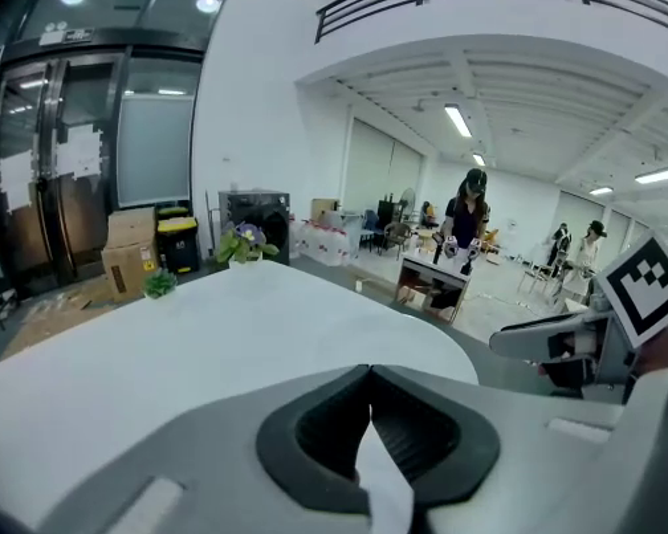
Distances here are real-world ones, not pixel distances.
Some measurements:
line length the spot at pixel <452, 286> to the spot at pixel <332, 334> ... 5.5 feet
the spot at pixel <294, 231> to the spot at pixel <223, 188> straight line ... 3.5 feet
camera-to-spot at pixel <332, 334> distance ... 1.2 feet
